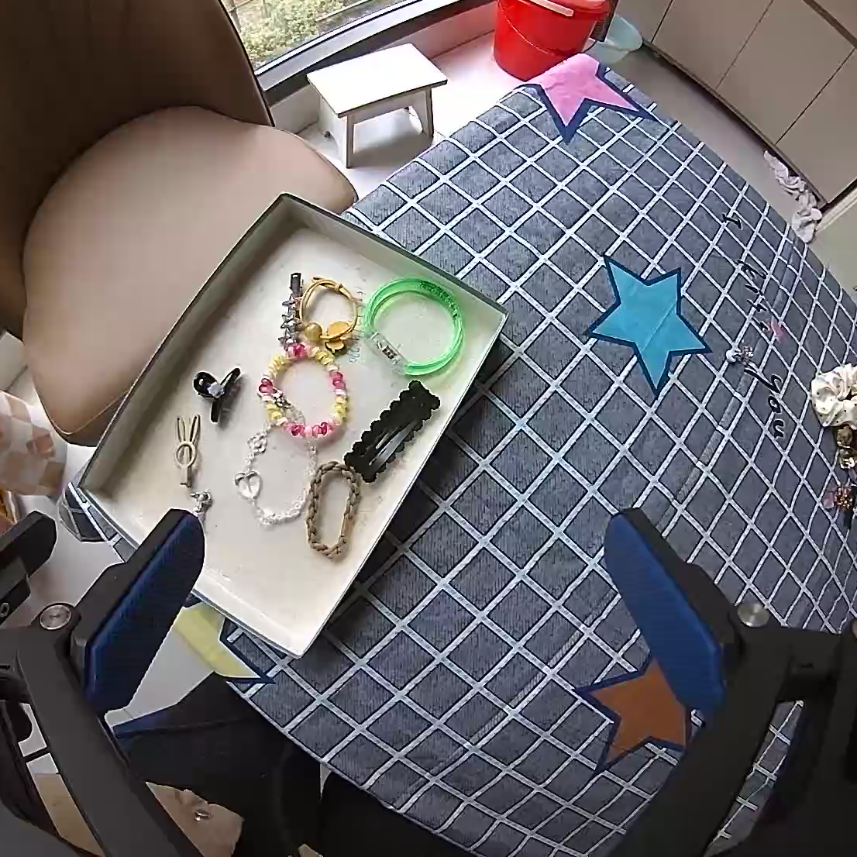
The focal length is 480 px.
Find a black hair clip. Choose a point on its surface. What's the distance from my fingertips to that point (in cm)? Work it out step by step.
Where the fingertips would meet: at (406, 509), depth ≈ 12.9 cm
Black hair clip: at (378, 445), depth ≈ 34.4 cm
Forward = object depth − fingertip depth = 34.4 − 12.9 = 21.5 cm
Right of the fingertips ≈ -1.9 cm
Down from the fingertips ≈ 1.2 cm
Straight-line distance = √(forward² + right² + down²) = √(21.5² + (-1.9)² + 1.2²) = 21.6 cm
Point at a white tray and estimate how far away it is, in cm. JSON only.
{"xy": [266, 579], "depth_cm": 31.9}
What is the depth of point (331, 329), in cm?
36.5
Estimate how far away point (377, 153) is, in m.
1.143
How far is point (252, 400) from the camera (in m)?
0.354
